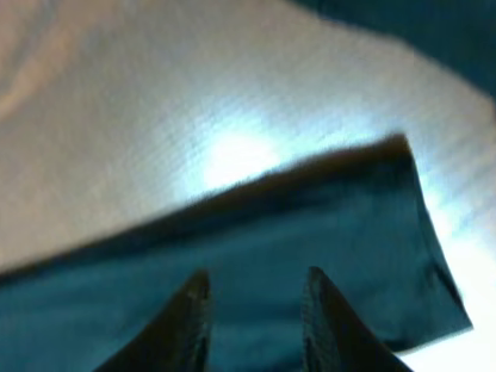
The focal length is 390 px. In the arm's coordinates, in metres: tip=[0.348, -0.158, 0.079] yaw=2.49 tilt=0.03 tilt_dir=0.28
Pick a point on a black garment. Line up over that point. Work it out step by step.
Black garment: pixel (48, 318)
Where the gripper would land: (262, 144)
Error right in the image: about -0.133 m
Error up in the image: about -0.127 m
Image right, in the arm's axes = (cos(yaw), sin(yaw)) = (cos(2.49), sin(2.49)) = (-0.795, 0.606)
Image up, in the arm's axes = (-sin(yaw), cos(yaw)) = (-0.606, -0.795)
Move = error right * image right + error up * image up = -0.133 * (-0.795, 0.606) + (-0.127) * (-0.606, -0.795) = (0.183, 0.020) m
Goal = tip + move = (0.348, -0.158) + (0.183, 0.020) = (0.531, -0.138) m
Length of the move = sqrt(0.183^2 + 0.020^2) = 0.184 m
Already lined up (within 0.02 m)? 0.184 >= 0.02, so no
